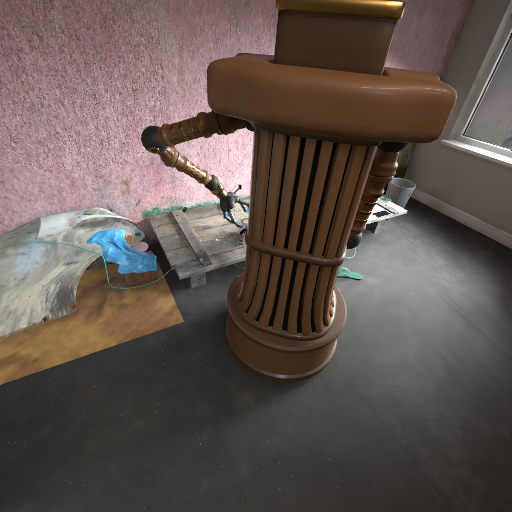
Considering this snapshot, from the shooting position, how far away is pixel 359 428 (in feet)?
4.170

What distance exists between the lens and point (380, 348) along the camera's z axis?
1.609m

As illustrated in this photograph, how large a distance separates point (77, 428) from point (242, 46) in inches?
82.77

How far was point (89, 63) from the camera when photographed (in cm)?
144.7

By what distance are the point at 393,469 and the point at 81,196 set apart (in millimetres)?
2083

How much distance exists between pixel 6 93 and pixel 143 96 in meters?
0.611

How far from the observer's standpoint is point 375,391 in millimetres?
1410

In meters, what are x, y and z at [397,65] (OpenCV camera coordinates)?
(1.127, -1.518, 2.348)

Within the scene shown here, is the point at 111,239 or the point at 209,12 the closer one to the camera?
the point at 209,12

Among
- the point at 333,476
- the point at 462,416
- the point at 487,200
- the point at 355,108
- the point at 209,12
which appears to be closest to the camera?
the point at 355,108

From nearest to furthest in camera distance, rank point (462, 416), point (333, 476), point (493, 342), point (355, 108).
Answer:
1. point (355, 108)
2. point (333, 476)
3. point (462, 416)
4. point (493, 342)

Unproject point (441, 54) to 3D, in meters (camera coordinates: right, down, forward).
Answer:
(1.576, -1.712, 2.505)

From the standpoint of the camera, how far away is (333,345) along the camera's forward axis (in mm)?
1428

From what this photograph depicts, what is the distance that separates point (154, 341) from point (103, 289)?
1.759 ft

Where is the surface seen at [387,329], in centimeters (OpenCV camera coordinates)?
(76.6, 42.8, 171.8)

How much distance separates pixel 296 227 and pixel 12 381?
1.433 m

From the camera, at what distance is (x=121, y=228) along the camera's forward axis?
1.954 metres

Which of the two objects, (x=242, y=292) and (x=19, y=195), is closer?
(x=242, y=292)

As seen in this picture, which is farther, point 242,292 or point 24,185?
point 24,185

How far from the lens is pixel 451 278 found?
214.0 centimetres

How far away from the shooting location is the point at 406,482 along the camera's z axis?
112.8 cm

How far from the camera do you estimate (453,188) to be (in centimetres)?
282.8

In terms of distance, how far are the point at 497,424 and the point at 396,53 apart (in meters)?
2.512
